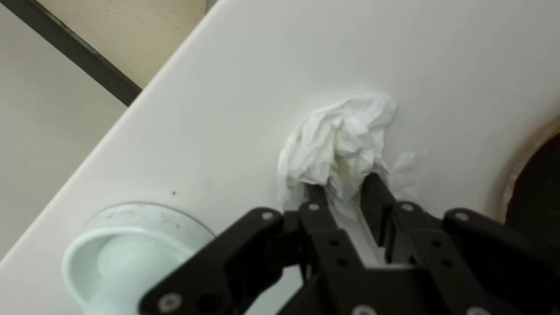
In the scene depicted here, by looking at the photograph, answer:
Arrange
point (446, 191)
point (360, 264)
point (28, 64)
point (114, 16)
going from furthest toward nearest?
point (114, 16)
point (28, 64)
point (446, 191)
point (360, 264)

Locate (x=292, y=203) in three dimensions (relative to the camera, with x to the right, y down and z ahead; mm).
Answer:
(5, 25, 177)

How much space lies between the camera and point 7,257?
22.3 cm

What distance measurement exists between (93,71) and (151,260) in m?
0.92

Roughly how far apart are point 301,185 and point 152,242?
0.10 metres

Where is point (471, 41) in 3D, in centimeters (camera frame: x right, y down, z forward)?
(8.5, -5.3, 14.4)

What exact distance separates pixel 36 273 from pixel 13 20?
35.12 inches

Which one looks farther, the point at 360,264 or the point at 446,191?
the point at 446,191

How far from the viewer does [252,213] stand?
0.12 metres

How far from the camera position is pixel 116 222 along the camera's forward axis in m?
0.18

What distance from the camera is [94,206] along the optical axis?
194 mm

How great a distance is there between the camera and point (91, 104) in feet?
2.77

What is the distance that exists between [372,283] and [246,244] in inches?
1.64

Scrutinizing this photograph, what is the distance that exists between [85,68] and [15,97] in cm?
25.3

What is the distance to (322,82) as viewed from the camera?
0.507 ft

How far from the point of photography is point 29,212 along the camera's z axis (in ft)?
1.87

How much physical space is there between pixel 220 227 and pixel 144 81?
0.96 metres

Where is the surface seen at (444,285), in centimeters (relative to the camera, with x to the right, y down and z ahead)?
(3.9, 3.1, 7.8)

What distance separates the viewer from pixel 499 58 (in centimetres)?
14.7

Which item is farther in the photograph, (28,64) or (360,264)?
(28,64)

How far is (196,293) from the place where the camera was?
84 mm

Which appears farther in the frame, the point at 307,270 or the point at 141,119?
the point at 141,119

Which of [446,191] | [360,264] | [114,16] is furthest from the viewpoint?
[114,16]
